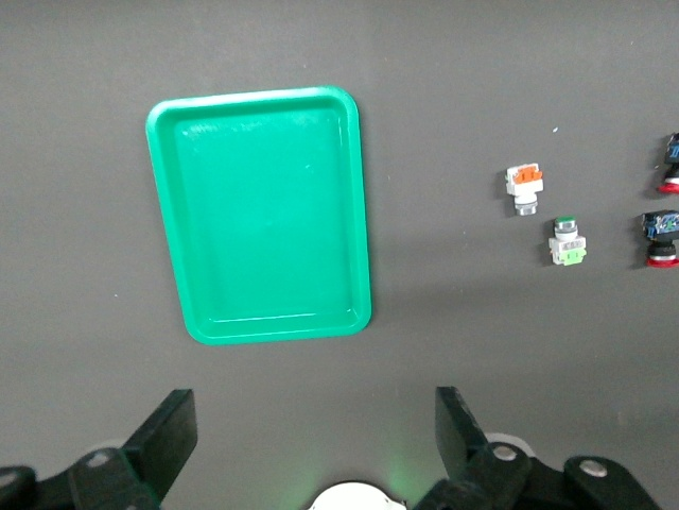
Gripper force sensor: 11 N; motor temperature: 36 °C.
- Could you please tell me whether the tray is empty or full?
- It is empty
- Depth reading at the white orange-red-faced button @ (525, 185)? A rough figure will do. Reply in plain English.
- Estimated at 53cm.
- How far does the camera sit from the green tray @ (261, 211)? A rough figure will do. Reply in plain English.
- 56cm or so.
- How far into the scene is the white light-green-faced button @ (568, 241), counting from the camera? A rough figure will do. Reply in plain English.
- Somewhere near 55cm.
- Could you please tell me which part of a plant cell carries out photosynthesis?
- The chloroplast
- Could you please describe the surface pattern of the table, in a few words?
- Plain, with no bold pattern
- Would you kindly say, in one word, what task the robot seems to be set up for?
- Sorting
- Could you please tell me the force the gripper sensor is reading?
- The gripper force sensor is reading 11 N.
